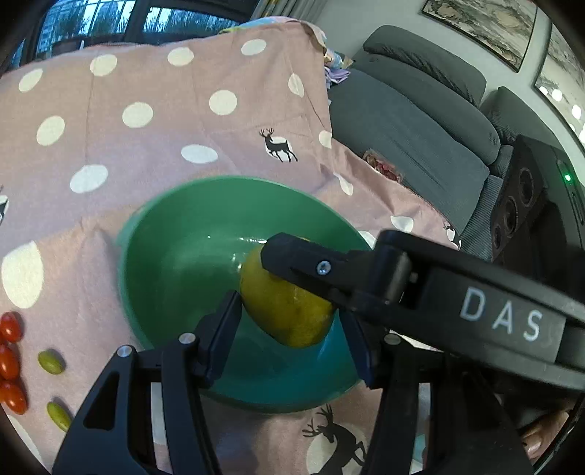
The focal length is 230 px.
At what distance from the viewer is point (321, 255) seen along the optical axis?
0.251 ft

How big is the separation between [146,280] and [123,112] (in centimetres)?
39.0

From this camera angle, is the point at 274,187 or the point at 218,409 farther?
the point at 274,187

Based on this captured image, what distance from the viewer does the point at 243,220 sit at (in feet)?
0.77

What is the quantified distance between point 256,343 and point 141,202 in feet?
0.63

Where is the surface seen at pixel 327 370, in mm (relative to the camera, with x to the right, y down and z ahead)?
(26, 99, 148)

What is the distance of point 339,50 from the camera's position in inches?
34.28

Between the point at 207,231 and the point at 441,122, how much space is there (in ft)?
2.66

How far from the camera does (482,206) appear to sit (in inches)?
20.28

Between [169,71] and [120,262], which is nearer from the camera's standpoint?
[120,262]

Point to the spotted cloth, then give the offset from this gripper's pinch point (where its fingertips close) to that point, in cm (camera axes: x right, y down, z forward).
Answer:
[146,138], offset (-26.4, -21.7, 18.0)

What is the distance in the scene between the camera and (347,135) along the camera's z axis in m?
0.59

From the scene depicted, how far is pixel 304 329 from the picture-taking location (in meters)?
0.10

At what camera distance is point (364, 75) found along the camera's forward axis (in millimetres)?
641

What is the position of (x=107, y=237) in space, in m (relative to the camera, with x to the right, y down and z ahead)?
(-0.172, -0.002, 0.156)

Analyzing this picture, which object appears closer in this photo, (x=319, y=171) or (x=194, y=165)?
(x=194, y=165)

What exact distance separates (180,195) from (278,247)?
0.13 meters

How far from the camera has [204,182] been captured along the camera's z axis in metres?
0.19
